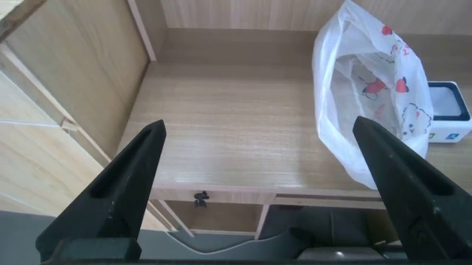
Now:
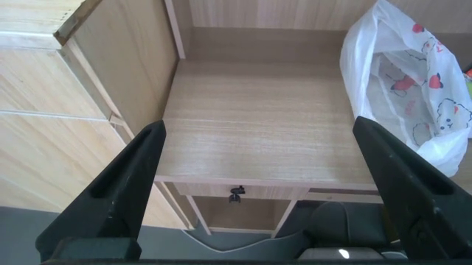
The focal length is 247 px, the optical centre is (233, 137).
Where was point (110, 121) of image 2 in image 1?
[63, 126]
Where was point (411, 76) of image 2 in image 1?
[382, 79]
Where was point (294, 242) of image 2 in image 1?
[277, 244]
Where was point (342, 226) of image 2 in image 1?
[326, 228]
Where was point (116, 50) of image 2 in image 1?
[65, 54]
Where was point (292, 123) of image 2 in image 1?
[259, 127]
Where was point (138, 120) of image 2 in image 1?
[99, 124]
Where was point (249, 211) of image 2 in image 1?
[231, 213]
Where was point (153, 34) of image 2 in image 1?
[115, 36]
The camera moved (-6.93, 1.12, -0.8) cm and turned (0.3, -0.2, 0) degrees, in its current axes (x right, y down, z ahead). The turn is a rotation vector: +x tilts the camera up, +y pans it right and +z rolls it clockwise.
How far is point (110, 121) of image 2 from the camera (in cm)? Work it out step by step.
In image 1: (63, 126)
Lens distortion: small
Without the rotation = (63, 126) rotated by (-0.3, 0.2, 0) degrees = (64, 127)
Shift in x = 64 - 110 = -46 px
Pixels from centre = 64 - 233 = -169 px
Depth = (focal length * move right - pixels from centre * move ahead) / shift = (247 * (-6.93) - (-169) * (-0.8)) / (-46) = (-1711.71 - 135.2) / (-46) = -1846.91 / (-46) = 40.2 cm
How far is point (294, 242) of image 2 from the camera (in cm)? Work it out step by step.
In image 1: (277, 244)
Lens distortion: small
Without the rotation = (277, 244) rotated by (-0.3, 0.2, 0) degrees = (278, 246)
Shift in x = 278 - 294 = -16 px
Pixels from centre = 278 - 233 = 45 px
Depth = (focal length * move right - pixels from centre * move ahead) / shift = (247 * (-6.93) - 45 * (-0.8)) / (-16) = (-1711.71 - (-36)) / (-16) = -1675.71 / (-16) = 104.7 cm
